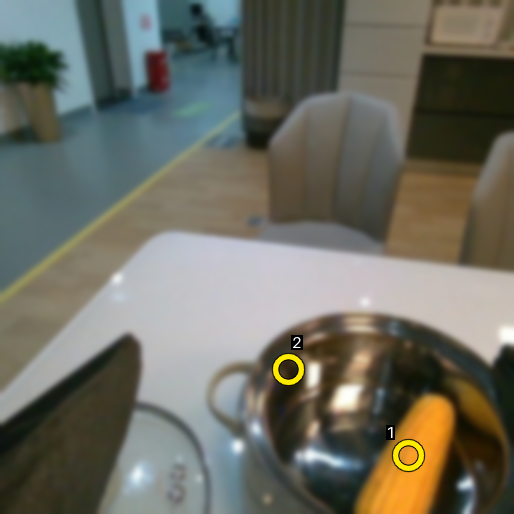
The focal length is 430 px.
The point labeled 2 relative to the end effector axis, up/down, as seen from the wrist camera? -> Down by 23.0 cm.
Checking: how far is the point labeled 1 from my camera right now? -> About 33.4 cm.
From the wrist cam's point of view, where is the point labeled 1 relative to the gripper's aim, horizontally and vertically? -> Right by 9.5 cm, down by 22.9 cm.
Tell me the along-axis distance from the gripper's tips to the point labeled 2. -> About 23.3 cm.
